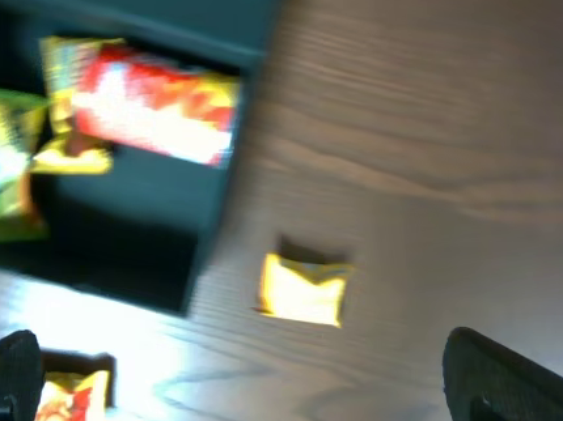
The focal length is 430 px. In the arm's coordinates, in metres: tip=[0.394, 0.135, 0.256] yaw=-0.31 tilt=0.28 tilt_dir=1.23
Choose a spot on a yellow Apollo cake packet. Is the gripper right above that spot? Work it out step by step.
Yellow Apollo cake packet: at (301, 286)
Spot straight below the gripper: (234, 201)
Offset right in the image ~ 0.055 m
Offset up in the image ~ -0.065 m
Image right, in the arm's axes = (cos(yaw), sin(yaw)) = (cos(-0.31), sin(-0.31)) = (0.952, -0.305)
Image up, in the arm's axes = (-sin(yaw), cos(yaw)) = (0.305, 0.952)
Move = offset right * image right + offset up * image up = 0.055 * (0.952, -0.305) + (-0.065) * (0.305, 0.952) = (0.033, -0.079) m
Goal = tip + move = (0.394, 0.135) + (0.033, -0.079) = (0.427, 0.056) m
Length of the move = sqrt(0.033**2 + (-0.079)**2) = 0.086 m
Lined up (within 0.02 m)? 0.086 >= 0.02, so no
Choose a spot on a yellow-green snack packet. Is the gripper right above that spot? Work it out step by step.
Yellow-green snack packet: at (8, 110)
Spot straight below the gripper: (234, 201)
Offset right in the image ~ -0.166 m
Offset up in the image ~ 0.071 m
Image right, in the arm's axes = (cos(yaw), sin(yaw)) = (cos(-0.31), sin(-0.31)) = (0.952, -0.305)
Image up, in the arm's axes = (-sin(yaw), cos(yaw)) = (0.305, 0.952)
Move = offset right * image right + offset up * image up = -0.166 * (0.952, -0.305) + 0.071 * (0.305, 0.952) = (-0.136, 0.118) m
Goal = tip + move = (0.394, 0.135) + (-0.136, 0.118) = (0.258, 0.253) m
Length of the move = sqrt((-0.136)**2 + 0.118**2) = 0.180 m
Lined up (within 0.02 m)? 0.180 >= 0.02, so no
